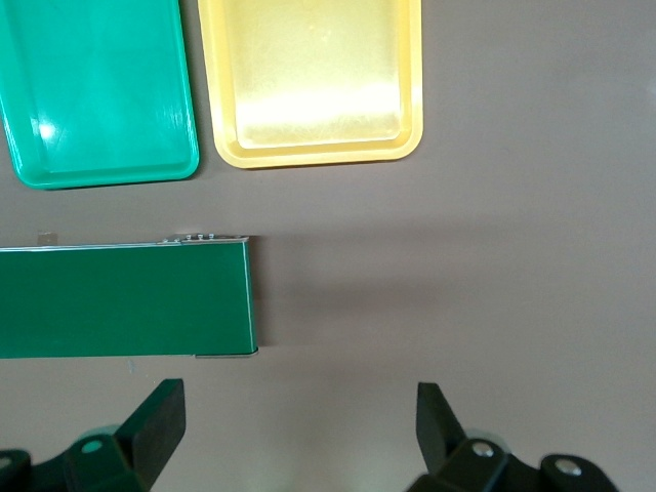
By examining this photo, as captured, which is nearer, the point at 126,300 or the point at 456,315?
the point at 126,300

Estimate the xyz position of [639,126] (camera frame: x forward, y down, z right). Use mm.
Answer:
(508, -157, 399)

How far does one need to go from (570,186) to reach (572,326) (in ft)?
0.67

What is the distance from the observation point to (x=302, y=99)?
20.34 inches

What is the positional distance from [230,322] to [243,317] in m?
0.02

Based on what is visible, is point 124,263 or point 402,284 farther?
point 402,284

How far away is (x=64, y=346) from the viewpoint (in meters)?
0.53

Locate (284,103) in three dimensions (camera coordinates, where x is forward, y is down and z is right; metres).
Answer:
(0.519, -0.189, -0.060)

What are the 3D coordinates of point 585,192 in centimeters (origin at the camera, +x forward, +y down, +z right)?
(52.8, -7.5, 34.3)

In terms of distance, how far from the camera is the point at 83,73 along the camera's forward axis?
51.9cm

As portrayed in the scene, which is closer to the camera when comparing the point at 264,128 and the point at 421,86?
the point at 421,86

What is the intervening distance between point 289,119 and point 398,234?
21.3 cm

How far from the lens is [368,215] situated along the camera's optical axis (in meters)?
0.55

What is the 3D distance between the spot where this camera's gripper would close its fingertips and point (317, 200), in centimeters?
39.9

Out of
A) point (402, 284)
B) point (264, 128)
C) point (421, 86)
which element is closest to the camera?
point (421, 86)

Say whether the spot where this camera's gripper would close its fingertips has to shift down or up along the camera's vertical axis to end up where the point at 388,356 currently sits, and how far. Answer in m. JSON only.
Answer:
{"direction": "down", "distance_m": 0.101}

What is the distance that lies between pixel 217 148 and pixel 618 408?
0.69m

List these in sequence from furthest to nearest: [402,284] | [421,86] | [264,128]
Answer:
[402,284] → [264,128] → [421,86]

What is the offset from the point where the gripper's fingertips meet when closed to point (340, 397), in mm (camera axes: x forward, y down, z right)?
(441, 169, 26)

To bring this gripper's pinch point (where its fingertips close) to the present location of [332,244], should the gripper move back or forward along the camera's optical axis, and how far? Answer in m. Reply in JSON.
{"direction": "forward", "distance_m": 0.392}

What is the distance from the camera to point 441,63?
500 mm

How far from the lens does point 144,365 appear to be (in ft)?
1.99

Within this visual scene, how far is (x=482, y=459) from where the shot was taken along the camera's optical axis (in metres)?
0.10

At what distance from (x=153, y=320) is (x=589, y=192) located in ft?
1.98

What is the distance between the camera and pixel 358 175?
0.53 meters

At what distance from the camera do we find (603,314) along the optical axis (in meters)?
0.56

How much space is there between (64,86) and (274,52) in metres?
0.29
